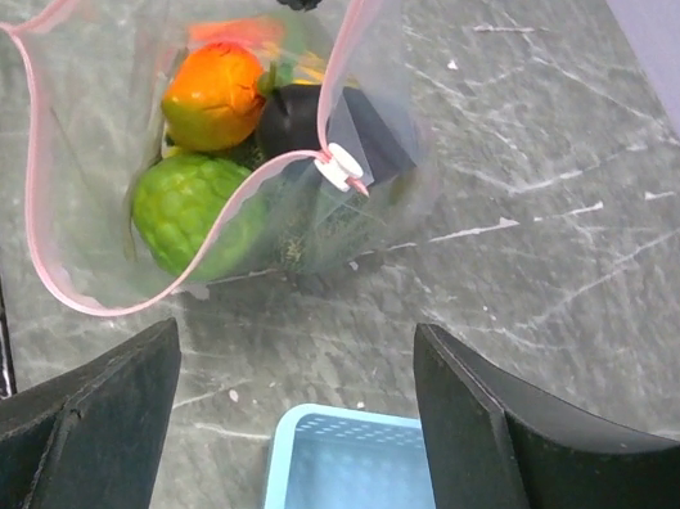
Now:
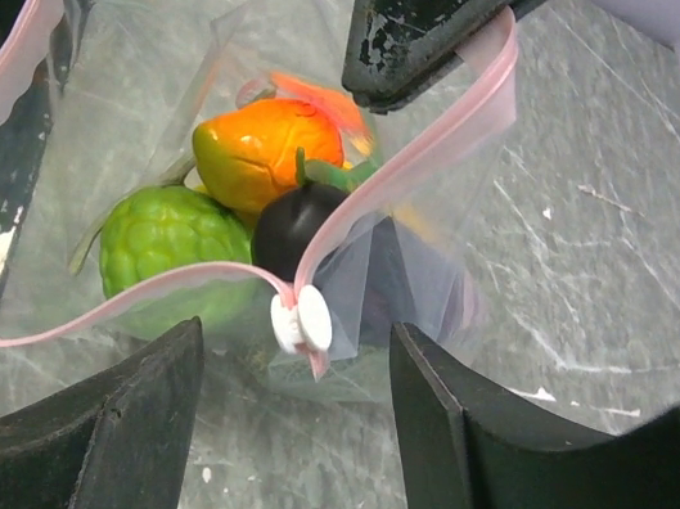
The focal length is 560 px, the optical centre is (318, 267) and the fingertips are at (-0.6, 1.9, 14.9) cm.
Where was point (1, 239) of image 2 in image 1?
out of view
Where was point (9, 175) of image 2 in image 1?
out of view
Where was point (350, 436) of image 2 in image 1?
[343, 321]
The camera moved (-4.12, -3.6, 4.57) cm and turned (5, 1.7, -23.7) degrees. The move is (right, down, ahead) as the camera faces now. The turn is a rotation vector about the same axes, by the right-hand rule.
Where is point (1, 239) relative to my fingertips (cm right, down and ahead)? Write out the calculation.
Match in image 1: out of view, so can't triangulate
Depth ≈ 32.0 cm
Right of the camera ≈ -18.3 cm
Down from the camera ≈ -1.6 cm
Offset = (right, down, depth) - fingertips = (-18.3, -1.6, 32.0) - (-0.6, 1.9, 14.9) = (-17.7, -3.5, 17.1) cm
Between the fingers? no
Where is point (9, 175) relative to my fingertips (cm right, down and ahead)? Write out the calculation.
Match in image 1: out of view, so can't triangulate
Depth ≈ 33.2 cm
Right of the camera ≈ -18.5 cm
Down from the camera ≈ -5.5 cm
Offset = (right, down, depth) - fingertips = (-18.5, -5.5, 33.2) - (-0.6, 1.9, 14.9) = (-17.9, -7.4, 18.3) cm
Between the fingers? no
